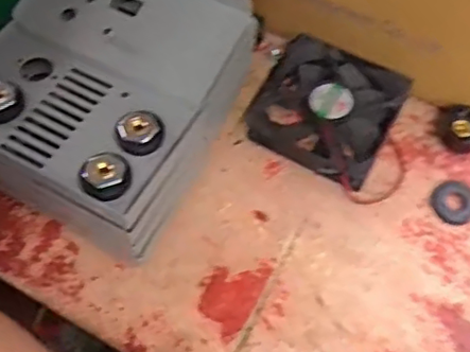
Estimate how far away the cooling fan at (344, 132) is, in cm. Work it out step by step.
Edge pixels: (263, 81), (385, 140)
Physical size ≈ 10.0 cm
Apparent size = √((385 - 263)² + (140 - 81)²) = 136 px
Focal length ≈ 660 px
Distance from the camera = focal length · physical size / apparent size = 660 · 10.0 / 136 = 48.5 cm
